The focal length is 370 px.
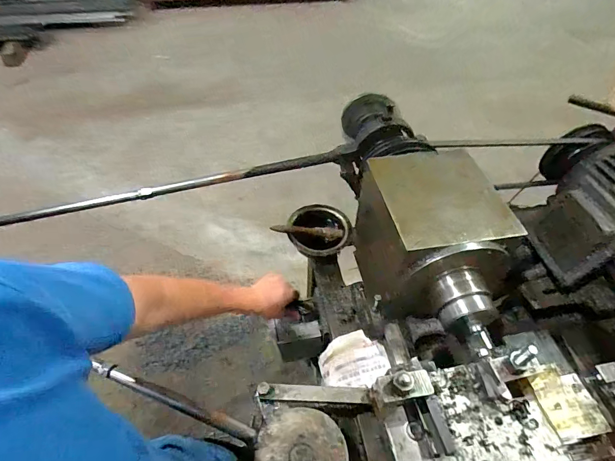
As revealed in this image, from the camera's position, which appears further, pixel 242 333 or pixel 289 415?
pixel 242 333

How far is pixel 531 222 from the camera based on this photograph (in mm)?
614

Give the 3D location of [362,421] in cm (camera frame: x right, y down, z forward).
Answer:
(6.6, 23.0, 43.9)

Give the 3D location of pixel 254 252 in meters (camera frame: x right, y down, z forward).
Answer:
(-0.259, 0.106, 1.776)

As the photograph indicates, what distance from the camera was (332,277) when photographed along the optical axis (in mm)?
845

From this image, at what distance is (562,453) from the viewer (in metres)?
0.379

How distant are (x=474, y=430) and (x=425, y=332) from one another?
187mm

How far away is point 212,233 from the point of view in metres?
1.784

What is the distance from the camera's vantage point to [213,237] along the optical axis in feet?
5.839

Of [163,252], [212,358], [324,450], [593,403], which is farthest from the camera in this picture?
[163,252]

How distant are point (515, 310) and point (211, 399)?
105.2cm

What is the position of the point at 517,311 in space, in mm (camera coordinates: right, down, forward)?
(405, 156, 707)

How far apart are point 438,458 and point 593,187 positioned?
47.3 centimetres

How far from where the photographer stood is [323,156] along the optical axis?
0.662 metres

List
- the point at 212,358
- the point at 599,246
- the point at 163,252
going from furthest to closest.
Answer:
the point at 163,252 > the point at 212,358 > the point at 599,246

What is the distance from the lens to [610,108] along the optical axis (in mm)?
893

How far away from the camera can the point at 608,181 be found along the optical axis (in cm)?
57.5

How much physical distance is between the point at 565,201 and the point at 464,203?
0.216 m

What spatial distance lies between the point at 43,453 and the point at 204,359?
1233 millimetres

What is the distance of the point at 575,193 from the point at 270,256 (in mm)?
1363

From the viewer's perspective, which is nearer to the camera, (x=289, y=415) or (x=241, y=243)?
(x=289, y=415)

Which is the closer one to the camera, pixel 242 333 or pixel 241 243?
pixel 242 333

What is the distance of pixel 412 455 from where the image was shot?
374 millimetres
